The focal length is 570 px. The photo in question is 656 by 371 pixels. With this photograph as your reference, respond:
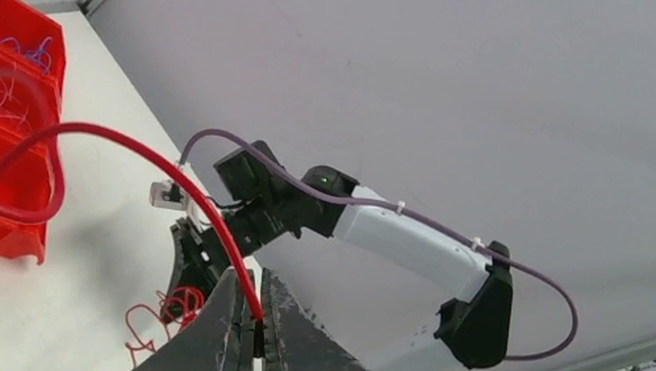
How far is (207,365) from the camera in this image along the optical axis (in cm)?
7.8

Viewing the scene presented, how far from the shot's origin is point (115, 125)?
95.0 cm

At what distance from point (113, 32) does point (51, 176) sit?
0.466m

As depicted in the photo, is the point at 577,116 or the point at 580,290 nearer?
the point at 577,116

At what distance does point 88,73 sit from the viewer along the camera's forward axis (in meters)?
0.963

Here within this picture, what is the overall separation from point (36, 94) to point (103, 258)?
244 mm

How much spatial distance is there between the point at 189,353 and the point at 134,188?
893mm

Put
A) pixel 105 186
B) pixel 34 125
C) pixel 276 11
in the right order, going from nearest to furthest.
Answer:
1. pixel 34 125
2. pixel 105 186
3. pixel 276 11

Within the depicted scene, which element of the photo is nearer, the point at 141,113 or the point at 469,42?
the point at 469,42

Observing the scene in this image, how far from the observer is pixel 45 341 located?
632 mm

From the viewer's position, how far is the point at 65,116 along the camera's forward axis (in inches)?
33.74

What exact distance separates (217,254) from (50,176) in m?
0.230

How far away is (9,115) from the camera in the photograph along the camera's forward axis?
720mm

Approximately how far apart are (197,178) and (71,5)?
396mm

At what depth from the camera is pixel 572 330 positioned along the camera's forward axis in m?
1.012

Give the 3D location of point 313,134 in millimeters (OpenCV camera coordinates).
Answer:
(-26, -91, 1015)

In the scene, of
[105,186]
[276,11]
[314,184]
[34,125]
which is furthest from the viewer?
[276,11]

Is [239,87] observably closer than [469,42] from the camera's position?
No

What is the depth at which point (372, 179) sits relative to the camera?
3.310ft

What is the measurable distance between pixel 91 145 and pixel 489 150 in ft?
2.123

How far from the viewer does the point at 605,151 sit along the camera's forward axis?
0.908m

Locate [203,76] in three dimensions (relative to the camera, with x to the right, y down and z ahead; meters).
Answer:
(-0.229, -0.200, 1.027)

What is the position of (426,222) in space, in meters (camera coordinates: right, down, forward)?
(0.113, 0.043, 0.663)
